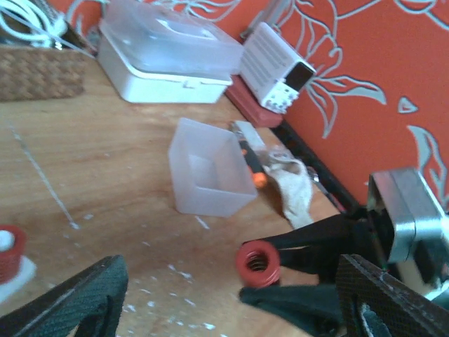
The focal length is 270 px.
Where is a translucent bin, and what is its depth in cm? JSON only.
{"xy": [211, 175], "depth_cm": 49.8}
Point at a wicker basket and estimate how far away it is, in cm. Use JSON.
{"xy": [33, 73], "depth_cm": 35.7}
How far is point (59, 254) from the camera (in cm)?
28.7
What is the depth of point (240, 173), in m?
0.45
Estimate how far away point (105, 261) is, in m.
0.08
